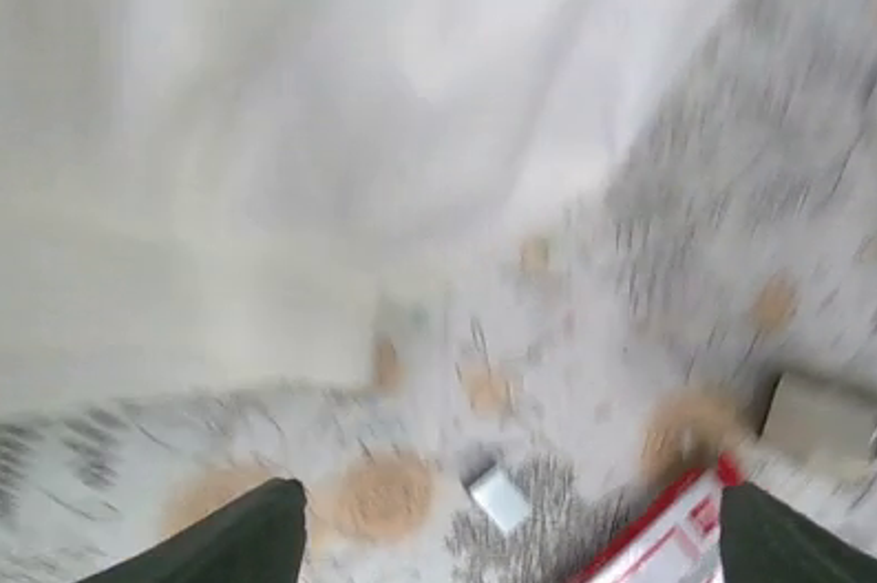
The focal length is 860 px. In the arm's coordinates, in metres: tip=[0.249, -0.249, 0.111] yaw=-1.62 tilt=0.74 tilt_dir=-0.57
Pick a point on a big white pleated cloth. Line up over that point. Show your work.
Big white pleated cloth: pixel (162, 109)
Spot straight below the gripper: (377, 387)
Error right in the picture ≈ -0.047 m
Error up in the picture ≈ 0.067 m
Picture right, in the arm's axes = (cos(yaw), sin(yaw)) = (cos(-1.62), sin(-1.62)) = (-0.049, -0.999)
Picture up, in the arm's axes = (-sin(yaw), cos(yaw)) = (0.999, -0.049)
Move = error right · picture right + error up · picture up = -0.047 · (-0.049, -0.999) + 0.067 · (0.999, -0.049) = (0.069, 0.044) m
Goal = tip + move = (0.249, -0.249) + (0.069, 0.044) = (0.318, -0.205) m
Length of the move = √(0.069² + 0.044²) = 0.082 m
Already lined up (within 0.02 m)? 0.082 ≥ 0.02, so no
